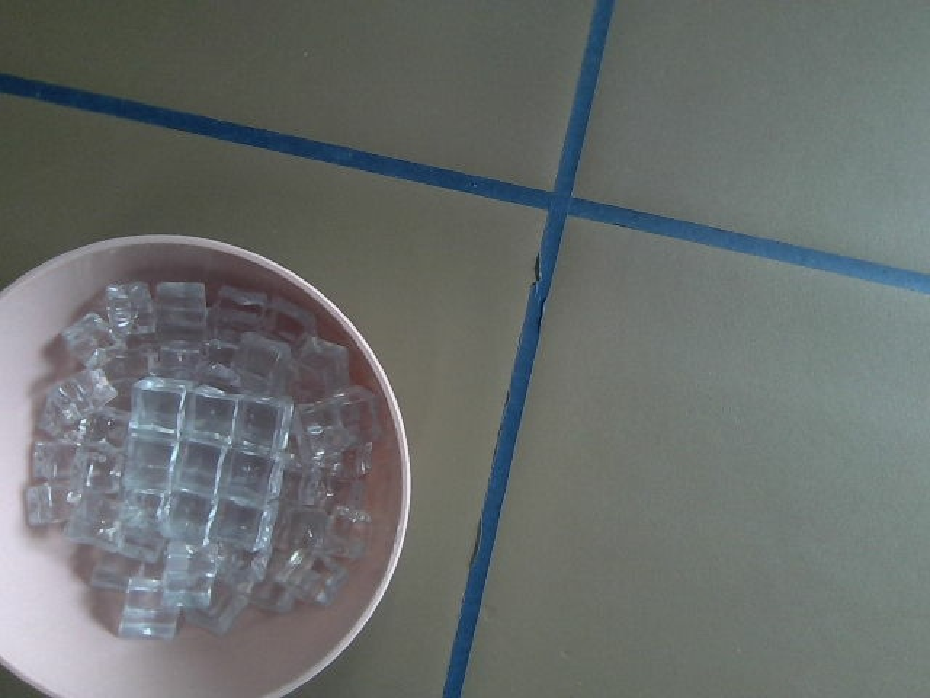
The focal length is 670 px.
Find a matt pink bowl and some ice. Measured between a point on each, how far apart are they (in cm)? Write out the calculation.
Matt pink bowl: at (55, 646), depth ≈ 29.9 cm
Ice: at (47, 500), depth ≈ 32.3 cm
Difference across the image ≈ 6.2 cm
Depth difference = 32.3 - 29.9 = 2.4 cm
Straight-line distance = √(difference across the image² + depth difference²) = √(6.2² + 2.4²) = 6.6 cm
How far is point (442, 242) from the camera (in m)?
0.369
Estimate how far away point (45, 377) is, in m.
0.324
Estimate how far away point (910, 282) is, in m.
0.373
